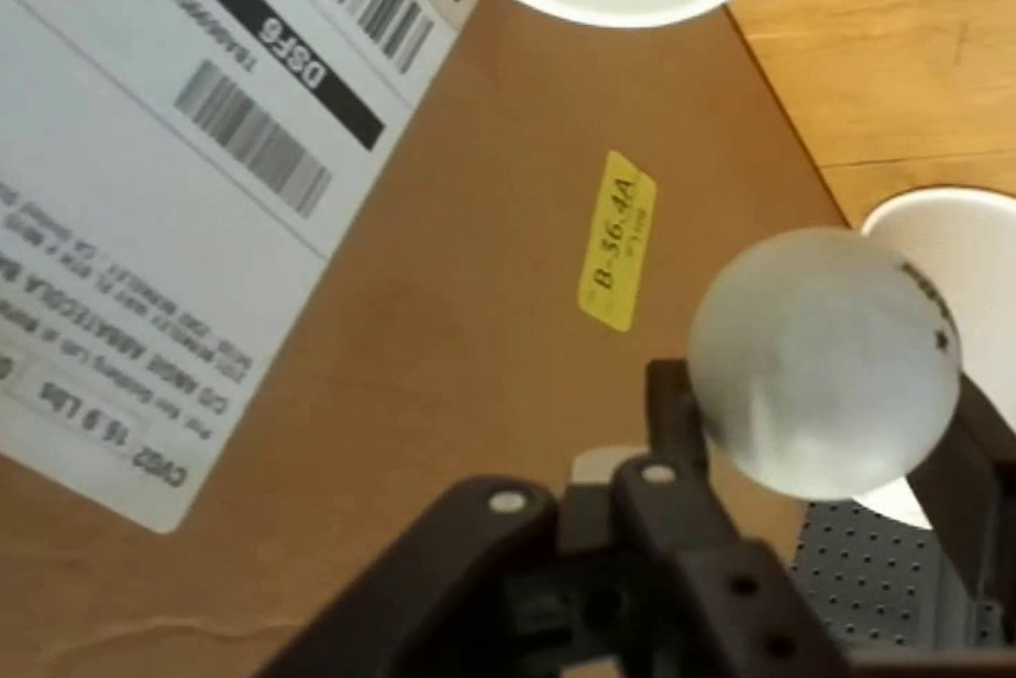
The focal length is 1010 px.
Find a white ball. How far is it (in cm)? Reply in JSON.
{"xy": [824, 356], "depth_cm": 14.5}
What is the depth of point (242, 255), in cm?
19.3
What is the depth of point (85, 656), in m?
0.168
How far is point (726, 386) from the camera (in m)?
0.152
